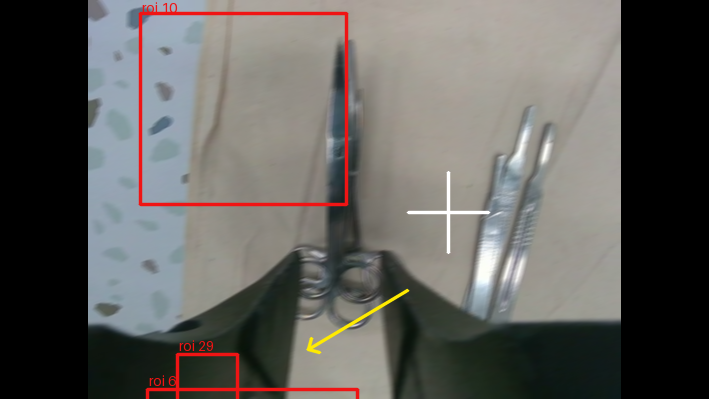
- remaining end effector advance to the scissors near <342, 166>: 4.6 cm
